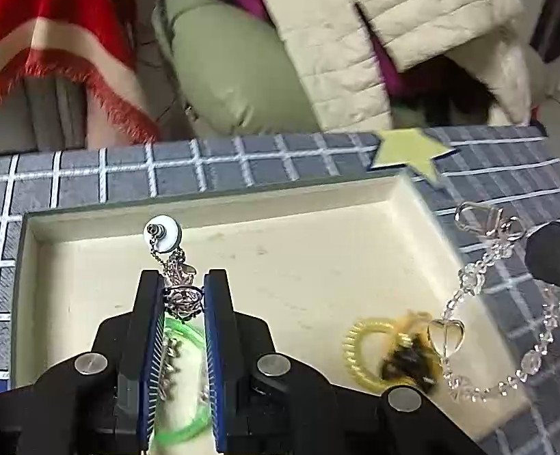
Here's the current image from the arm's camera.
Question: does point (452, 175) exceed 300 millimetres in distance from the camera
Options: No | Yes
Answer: Yes

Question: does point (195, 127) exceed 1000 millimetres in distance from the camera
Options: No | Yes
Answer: No

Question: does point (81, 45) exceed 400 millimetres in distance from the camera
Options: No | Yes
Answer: Yes

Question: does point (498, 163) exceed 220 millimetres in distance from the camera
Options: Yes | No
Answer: Yes

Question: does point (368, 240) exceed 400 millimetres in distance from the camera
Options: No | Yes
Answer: No

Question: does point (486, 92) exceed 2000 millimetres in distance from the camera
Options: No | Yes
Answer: No

